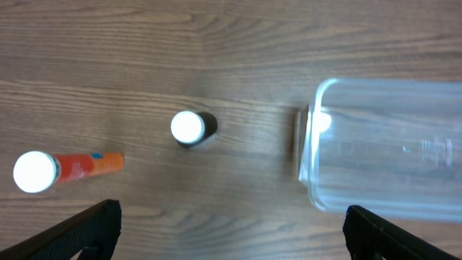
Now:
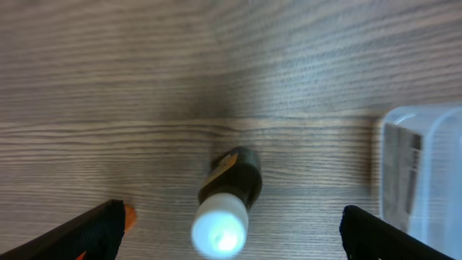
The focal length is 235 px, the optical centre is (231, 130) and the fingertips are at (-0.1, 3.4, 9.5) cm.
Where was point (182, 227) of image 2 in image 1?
[157, 174]
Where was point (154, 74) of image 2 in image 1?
[160, 63]
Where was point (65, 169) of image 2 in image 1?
[78, 120]
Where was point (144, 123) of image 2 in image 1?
[146, 93]
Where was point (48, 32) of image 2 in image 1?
[95, 27]
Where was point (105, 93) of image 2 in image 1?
[123, 71]
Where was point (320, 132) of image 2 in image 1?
[262, 114]
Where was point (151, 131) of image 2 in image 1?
[149, 100]
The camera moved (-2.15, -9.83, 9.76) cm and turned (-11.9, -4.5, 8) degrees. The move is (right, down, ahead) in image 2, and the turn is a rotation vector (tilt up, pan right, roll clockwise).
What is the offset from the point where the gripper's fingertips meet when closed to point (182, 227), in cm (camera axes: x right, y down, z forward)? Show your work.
Same point in image 1: (157, 174)
Lens distortion: small
Without the rotation = (157, 174) rotated by (11.9, 4.5, -8) degrees = (181, 133)
Disparity in y = 133 − 227 = -94 px
Pixels from centre = 133 − 130 = 3 px
Depth = (focal length × move down − pixels from centre × move ahead) ÷ disparity = (235 × (-9.83) − 3 × 9.76) ÷ (-94) = (-2310.05 − 29.28) ÷ (-94) = -2339.33 ÷ (-94) = 24.9 cm
Right of the camera = (x − centre x) × depth ÷ focal length = (182 − 231) × 24.9 ÷ 235 = -5.2 cm
Down from the camera = (y − centre y) × depth ÷ focal length = (227 − 130) × 24.9 ÷ 235 = 10.3 cm
Offset = (right, down, depth) − fingertips = (-5.2, 10.3, 24.9) − (-0.1, 3.4, 9.5) = (-5.1, 6.9, 15.4) cm
If I closed now, would that point be between the fingertips? no
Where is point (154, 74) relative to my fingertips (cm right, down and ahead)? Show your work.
Same point in image 1: (160, 63)
Lens distortion: small
Without the rotation = (160, 63) rotated by (11.9, 4.5, -8) degrees = (162, 19)
Disparity in y = 19 − 74 = -55 px
Pixels from centre = 19 − 130 = -111 px
Depth = (focal length × move down − pixels from centre × move ahead) ÷ disparity = (235 × (-9.83) − (-111) × 9.76) ÷ (-55) = (-2310.05 − (-1083.36)) ÷ (-55) = -1226.69 ÷ (-55) = 22.3 cm
Right of the camera = (x − centre x) × depth ÷ focal length = (154 − 231) × 22.3 ÷ 235 = -7.3 cm
Down from the camera = (y − centre y) × depth ÷ focal length = (74 − 130) × 22.3 ÷ 235 = -5.3 cm
Offset = (right, down, depth) − fingertips = (-7.3, -5.3, 22.3) − (-0.1, 3.4, 9.5) = (-7.2, -8.7, 12.8) cm
If I closed now, would that point be between the fingertips? no
